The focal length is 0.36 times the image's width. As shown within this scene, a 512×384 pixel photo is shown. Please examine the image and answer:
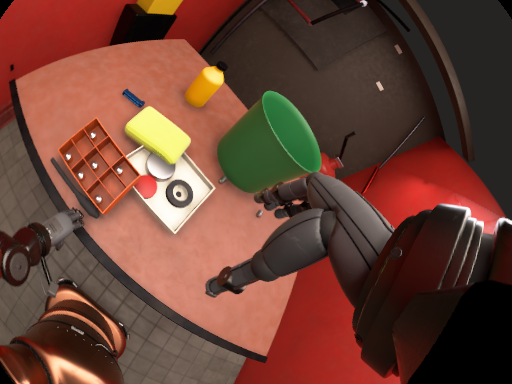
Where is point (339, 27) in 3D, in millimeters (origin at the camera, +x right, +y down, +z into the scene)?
(959, -1890, 1390)

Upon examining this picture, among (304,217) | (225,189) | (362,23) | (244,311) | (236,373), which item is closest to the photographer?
(304,217)

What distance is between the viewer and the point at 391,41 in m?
1.251

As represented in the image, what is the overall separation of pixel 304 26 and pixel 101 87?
7.361 ft

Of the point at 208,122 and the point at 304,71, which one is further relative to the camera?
the point at 304,71

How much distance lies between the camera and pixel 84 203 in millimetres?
314

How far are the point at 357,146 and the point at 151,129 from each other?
254.1 centimetres

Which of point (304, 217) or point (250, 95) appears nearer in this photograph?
point (304, 217)

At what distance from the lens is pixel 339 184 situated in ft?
0.305

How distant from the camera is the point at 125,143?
461 millimetres

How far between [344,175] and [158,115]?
2.701m

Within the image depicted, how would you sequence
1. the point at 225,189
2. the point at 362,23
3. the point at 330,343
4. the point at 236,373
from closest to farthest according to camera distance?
the point at 225,189, the point at 330,343, the point at 236,373, the point at 362,23

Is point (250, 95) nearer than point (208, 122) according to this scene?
No

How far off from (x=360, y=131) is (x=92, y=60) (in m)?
2.711

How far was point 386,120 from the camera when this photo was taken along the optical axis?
1.889 metres

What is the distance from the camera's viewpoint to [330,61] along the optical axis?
1.711 m

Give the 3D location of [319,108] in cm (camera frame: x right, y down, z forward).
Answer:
(84.1, -110.6, 220.1)

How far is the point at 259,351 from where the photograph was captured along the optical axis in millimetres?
521

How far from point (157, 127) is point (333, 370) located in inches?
65.43

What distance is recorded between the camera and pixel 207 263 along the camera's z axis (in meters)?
0.538

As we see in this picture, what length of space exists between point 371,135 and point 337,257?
2.670 metres

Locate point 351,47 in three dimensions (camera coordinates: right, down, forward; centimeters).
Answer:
(110.5, -167.1, 149.4)

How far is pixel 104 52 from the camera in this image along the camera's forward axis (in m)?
0.433
